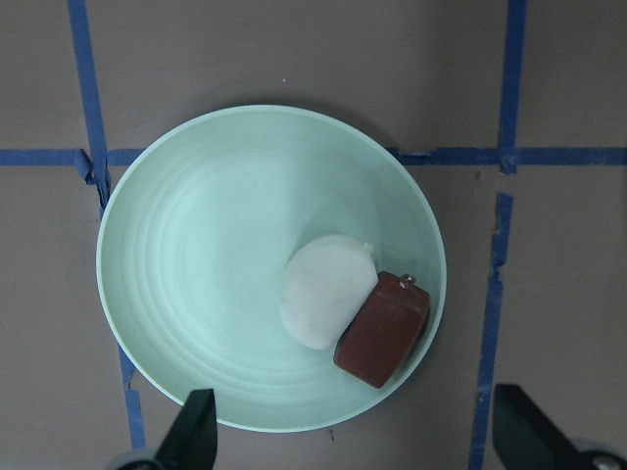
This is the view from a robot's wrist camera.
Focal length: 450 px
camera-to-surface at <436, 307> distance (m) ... 0.263
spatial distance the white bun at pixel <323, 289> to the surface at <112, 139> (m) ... 0.147
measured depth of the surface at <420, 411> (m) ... 0.310
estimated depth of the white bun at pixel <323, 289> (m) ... 0.255
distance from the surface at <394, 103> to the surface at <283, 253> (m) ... 0.106
